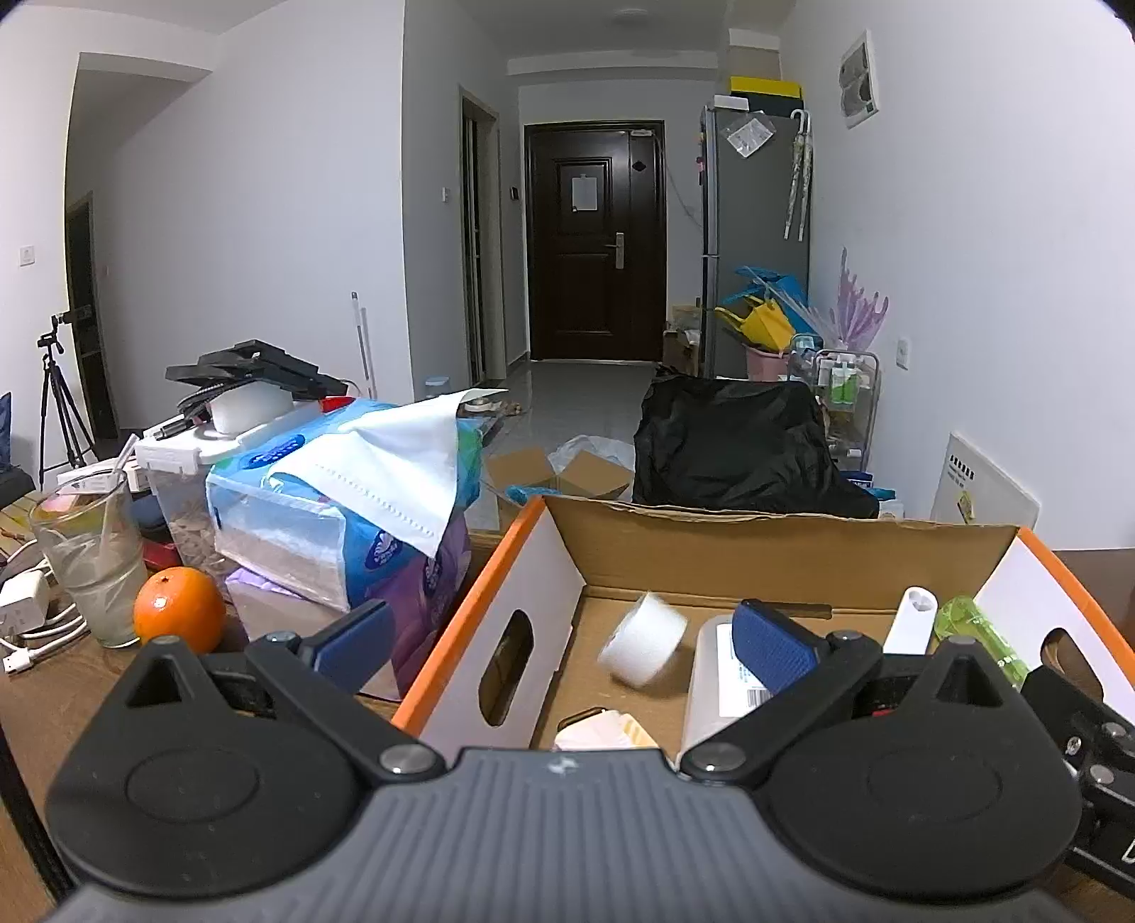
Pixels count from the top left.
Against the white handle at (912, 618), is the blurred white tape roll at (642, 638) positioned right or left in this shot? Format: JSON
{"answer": "left"}

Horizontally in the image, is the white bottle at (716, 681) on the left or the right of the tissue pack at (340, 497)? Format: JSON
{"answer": "right"}

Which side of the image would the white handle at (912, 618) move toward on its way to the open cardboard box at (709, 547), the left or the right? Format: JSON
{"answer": "left"}

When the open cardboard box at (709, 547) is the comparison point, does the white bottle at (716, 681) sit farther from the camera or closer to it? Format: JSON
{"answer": "closer"}

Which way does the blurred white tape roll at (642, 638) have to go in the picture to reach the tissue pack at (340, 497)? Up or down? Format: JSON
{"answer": "up"}

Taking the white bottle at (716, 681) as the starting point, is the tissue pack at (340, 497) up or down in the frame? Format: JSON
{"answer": "up"}

